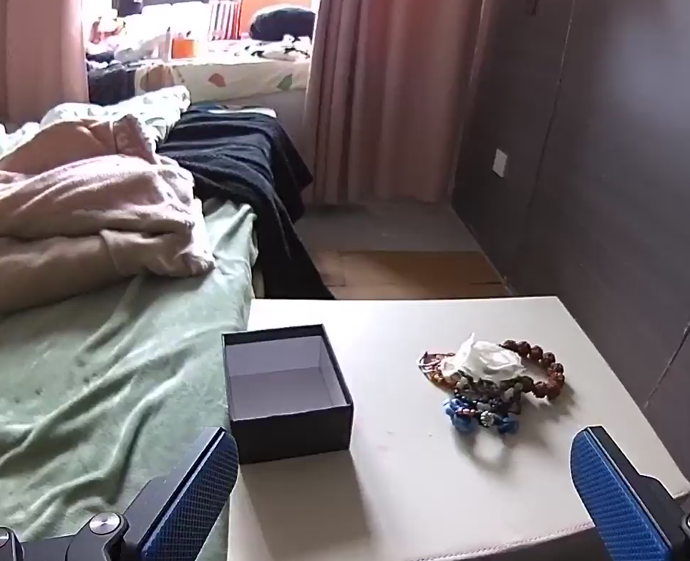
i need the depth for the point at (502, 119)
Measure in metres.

1.48 meters

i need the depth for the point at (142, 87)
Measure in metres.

1.62 meters

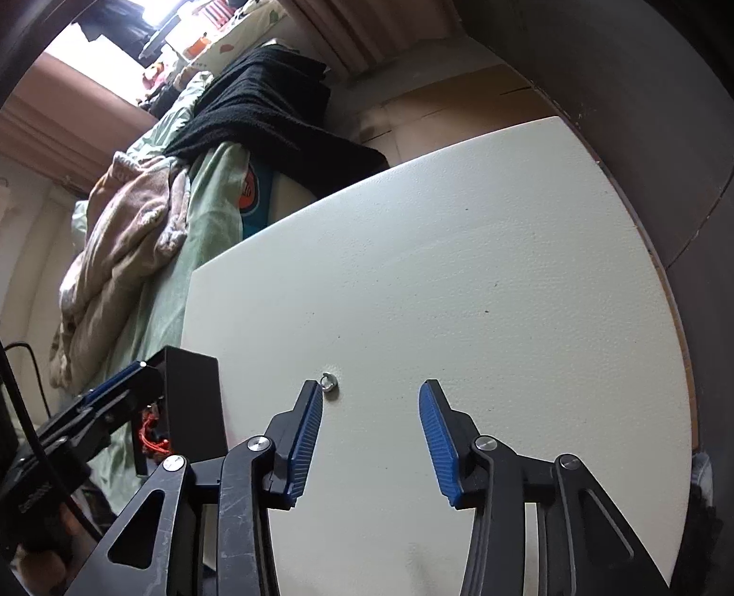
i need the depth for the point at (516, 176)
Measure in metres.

0.17 meters

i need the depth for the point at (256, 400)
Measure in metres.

0.22 meters

